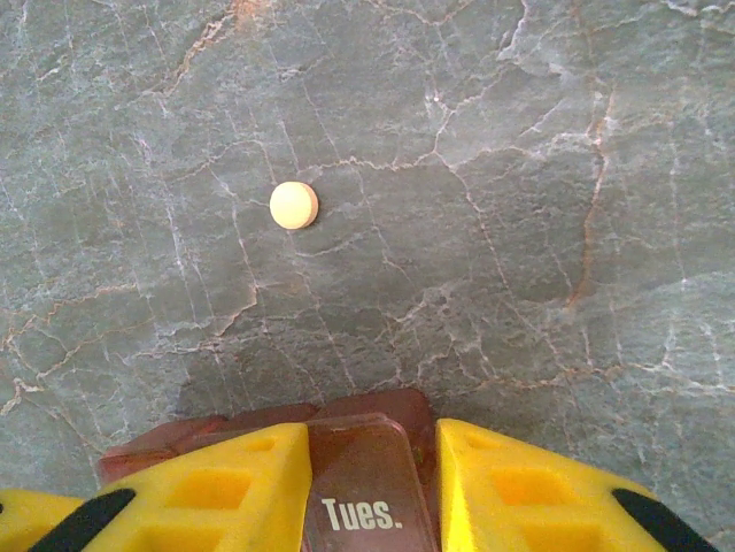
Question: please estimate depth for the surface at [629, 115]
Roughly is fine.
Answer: about 9cm

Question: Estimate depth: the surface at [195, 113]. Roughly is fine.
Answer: about 12cm

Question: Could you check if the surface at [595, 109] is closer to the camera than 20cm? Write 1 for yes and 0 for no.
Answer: 1

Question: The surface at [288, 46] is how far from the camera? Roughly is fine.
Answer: about 11cm

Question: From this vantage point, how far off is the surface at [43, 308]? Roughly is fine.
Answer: about 15cm

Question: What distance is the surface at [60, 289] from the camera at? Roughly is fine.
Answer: about 14cm

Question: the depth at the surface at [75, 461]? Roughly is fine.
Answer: about 15cm

